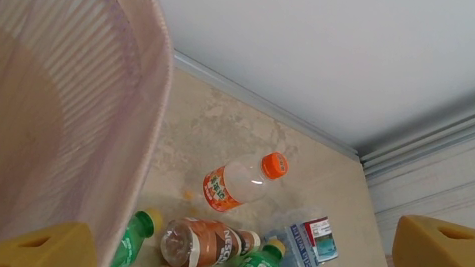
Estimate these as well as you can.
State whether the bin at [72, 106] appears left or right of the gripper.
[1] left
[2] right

[1] left

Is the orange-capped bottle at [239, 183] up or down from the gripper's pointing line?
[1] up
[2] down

[2] down

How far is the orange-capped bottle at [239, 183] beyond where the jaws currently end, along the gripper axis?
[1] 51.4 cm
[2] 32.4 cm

[2] 32.4 cm

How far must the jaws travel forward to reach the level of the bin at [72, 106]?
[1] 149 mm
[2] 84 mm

[1] 149 mm

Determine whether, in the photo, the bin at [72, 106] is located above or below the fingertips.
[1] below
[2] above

[2] above

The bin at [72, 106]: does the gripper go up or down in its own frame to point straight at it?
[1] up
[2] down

[2] down

